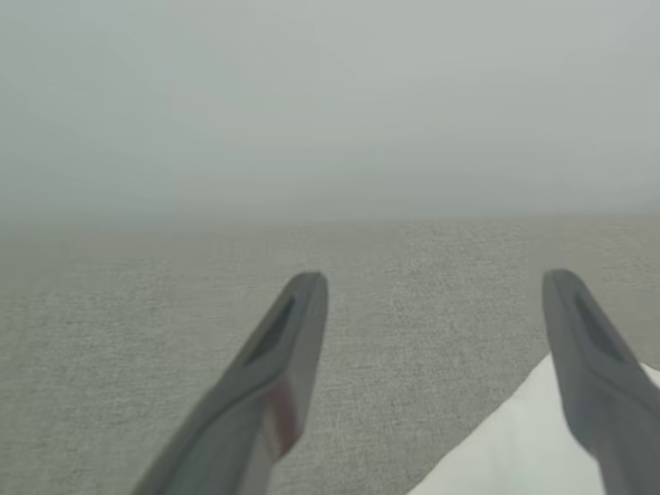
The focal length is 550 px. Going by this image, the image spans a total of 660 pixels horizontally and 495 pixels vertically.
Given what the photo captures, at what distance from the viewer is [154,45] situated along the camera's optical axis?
0.447m

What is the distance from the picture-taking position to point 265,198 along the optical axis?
534 mm

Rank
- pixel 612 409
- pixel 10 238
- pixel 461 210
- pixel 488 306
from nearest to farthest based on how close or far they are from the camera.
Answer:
pixel 612 409 < pixel 488 306 < pixel 10 238 < pixel 461 210

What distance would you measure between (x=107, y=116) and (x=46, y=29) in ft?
0.237

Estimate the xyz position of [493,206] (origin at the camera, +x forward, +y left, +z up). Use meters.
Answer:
(0.553, -0.167, 0.044)

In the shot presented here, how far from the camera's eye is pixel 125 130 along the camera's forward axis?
488mm

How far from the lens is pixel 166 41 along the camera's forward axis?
1.462ft

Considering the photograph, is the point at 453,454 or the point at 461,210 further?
the point at 461,210

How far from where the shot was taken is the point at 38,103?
47.3cm

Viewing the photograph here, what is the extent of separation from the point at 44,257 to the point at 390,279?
201mm

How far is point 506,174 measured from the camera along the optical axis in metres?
0.531

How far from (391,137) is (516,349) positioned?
0.274 meters

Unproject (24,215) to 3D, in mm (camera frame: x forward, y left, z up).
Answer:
(534, 257, 28)

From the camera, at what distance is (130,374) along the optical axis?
0.276 metres

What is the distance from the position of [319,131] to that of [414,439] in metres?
0.320

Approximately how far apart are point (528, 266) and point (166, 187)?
0.330 m

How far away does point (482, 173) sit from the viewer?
528 mm

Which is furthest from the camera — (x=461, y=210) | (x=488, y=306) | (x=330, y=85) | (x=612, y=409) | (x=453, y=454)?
(x=461, y=210)

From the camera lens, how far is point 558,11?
0.434 metres

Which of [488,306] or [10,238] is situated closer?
[488,306]

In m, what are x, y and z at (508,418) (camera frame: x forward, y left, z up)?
(0.240, -0.080, -0.078)

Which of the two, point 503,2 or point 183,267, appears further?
point 503,2

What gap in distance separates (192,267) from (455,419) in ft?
0.593
